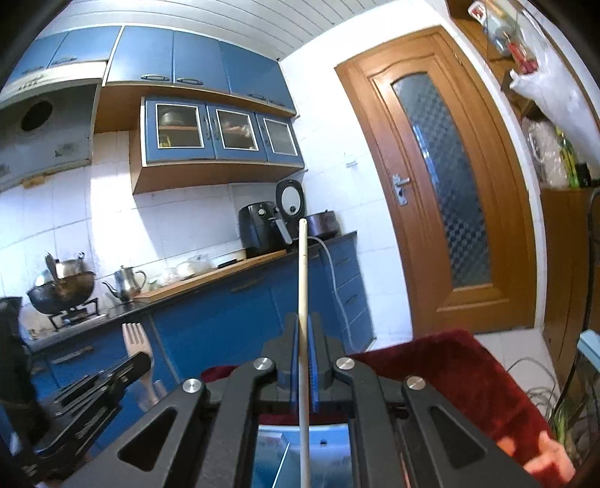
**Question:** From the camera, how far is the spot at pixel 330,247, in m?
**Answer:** 1.262 metres

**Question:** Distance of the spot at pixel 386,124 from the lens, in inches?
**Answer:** 43.7 inches

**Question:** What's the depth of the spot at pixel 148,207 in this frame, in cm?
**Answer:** 99.7 centimetres

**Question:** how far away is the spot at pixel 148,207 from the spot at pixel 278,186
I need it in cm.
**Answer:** 80.0 centimetres

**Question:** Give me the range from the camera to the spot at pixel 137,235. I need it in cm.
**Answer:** 94.0 centimetres

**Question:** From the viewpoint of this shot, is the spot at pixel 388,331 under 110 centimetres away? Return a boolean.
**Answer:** false

